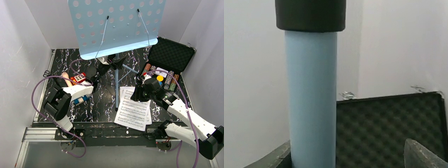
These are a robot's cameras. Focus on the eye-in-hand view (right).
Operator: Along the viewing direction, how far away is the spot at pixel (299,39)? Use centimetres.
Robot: Maybe 10.0 centimetres.
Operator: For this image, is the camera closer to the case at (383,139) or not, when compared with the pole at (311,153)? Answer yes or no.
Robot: No.
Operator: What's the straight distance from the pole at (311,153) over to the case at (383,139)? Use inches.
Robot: About 20.1 inches, straight-line.
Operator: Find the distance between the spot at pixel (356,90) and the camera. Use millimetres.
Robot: Roughly 843 millimetres.
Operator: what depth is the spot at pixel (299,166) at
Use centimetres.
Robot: 11.4 centimetres, roughly.
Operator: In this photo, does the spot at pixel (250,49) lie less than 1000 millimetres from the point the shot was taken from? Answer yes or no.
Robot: Yes.
